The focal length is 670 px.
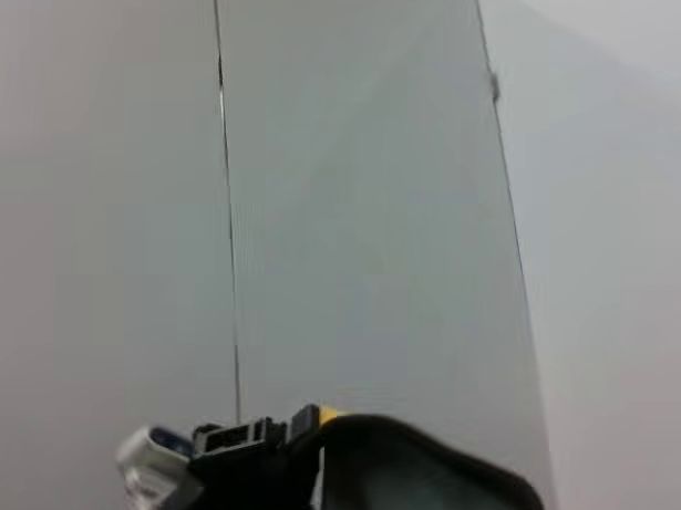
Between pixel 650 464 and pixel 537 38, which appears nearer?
pixel 650 464

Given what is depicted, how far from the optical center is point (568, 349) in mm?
781

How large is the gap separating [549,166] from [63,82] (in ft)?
1.825

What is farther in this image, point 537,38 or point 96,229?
point 537,38

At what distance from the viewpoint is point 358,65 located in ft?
2.729

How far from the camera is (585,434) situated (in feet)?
2.481

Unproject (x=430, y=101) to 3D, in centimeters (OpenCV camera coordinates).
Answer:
(11.4, -19.5, 85.2)

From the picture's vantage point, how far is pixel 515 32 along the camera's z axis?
85.2 cm

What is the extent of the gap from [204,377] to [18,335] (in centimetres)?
18.1

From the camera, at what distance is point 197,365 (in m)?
0.690

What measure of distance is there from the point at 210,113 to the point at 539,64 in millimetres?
396

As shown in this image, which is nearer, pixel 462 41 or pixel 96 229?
pixel 96 229

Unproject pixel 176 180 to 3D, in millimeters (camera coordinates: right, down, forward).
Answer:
(-178, -81, 732)

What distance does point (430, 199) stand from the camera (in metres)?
0.816

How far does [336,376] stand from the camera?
72.7 cm

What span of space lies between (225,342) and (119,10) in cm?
39.1

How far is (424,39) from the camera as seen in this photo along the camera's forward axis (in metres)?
0.872

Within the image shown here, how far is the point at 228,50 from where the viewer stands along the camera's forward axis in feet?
2.583

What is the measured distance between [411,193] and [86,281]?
37.9 centimetres

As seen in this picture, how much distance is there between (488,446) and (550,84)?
42.8 centimetres

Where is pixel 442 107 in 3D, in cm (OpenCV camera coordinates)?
(13.0, -18.7, 85.5)
